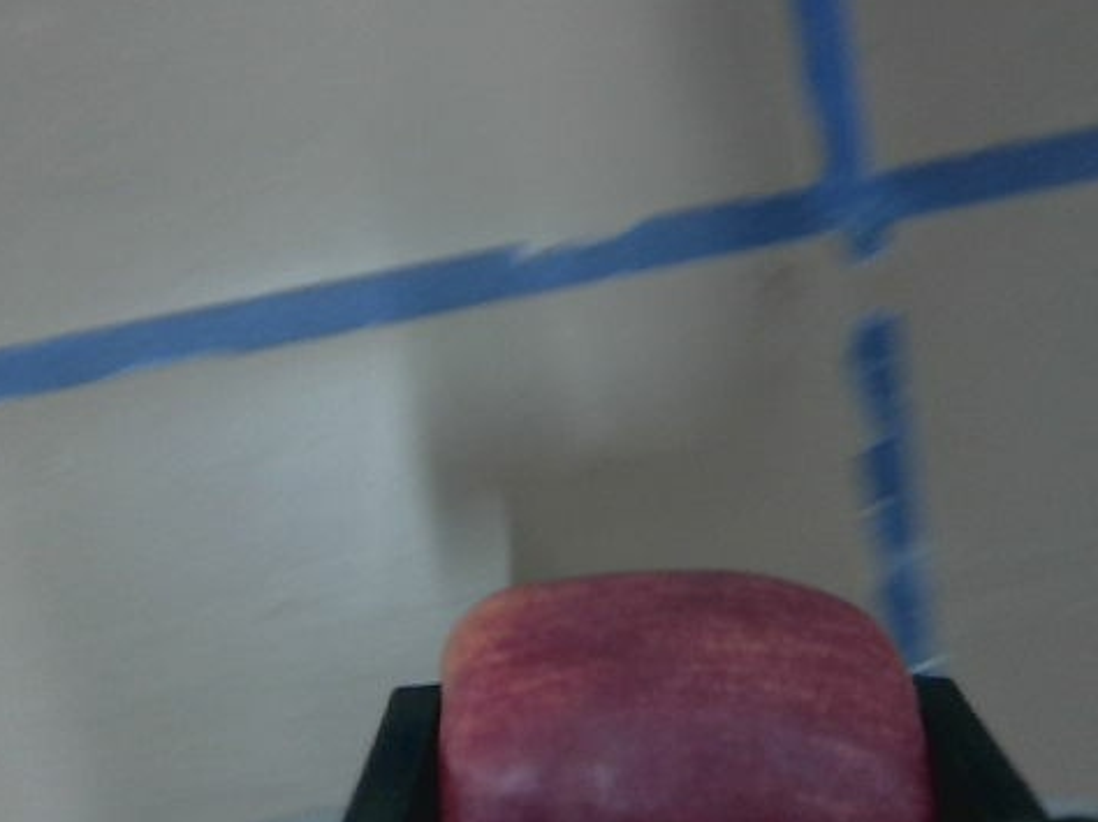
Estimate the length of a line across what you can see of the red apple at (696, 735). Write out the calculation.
Physical span ≈ 6.1 cm
Edge pixels: (441, 735), (923, 735)
Span in pixels = 923 − 441 = 482 px
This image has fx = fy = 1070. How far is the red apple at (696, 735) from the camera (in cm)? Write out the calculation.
Depth = focal length × physical span ÷ span in pixels = 1070 × 6.1 ÷ 482 = 13.5 cm
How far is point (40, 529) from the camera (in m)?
0.221
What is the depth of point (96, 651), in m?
0.223
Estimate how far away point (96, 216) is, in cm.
21.9
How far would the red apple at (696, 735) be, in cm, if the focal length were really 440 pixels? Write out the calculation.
Depth = focal length × physical span ÷ span in pixels = 440 × 6.1 ÷ 482 = 5.6 cm
